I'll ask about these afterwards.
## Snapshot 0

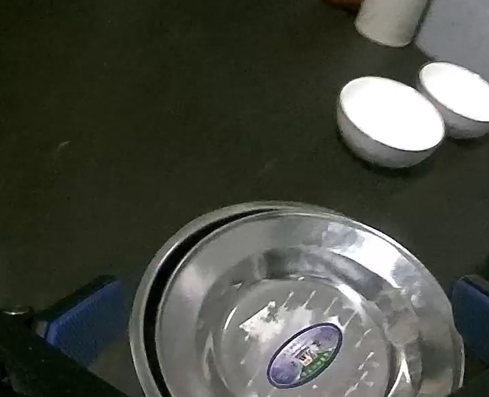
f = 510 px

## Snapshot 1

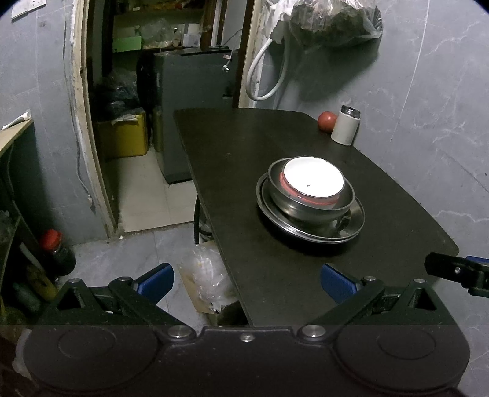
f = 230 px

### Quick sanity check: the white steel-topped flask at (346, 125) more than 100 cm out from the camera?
No.

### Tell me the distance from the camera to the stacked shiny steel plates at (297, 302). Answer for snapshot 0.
I'd say 28.1 cm.

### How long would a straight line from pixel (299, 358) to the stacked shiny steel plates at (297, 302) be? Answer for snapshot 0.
Close to 3.4 cm.

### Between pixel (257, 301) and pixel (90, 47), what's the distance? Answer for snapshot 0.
roughly 27.5 cm

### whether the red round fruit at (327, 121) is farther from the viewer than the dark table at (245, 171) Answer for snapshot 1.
Yes.

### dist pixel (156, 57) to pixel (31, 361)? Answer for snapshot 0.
About 37.8 cm.

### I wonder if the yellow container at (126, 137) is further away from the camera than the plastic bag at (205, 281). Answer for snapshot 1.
Yes.

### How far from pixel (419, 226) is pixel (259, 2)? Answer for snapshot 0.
Close to 31.4 cm.

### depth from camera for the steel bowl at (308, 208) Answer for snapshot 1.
Looks like 27.3 cm.

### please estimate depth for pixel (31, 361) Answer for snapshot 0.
That's 8.2 cm.

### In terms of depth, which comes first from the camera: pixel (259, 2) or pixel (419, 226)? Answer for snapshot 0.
I'd say pixel (419, 226).

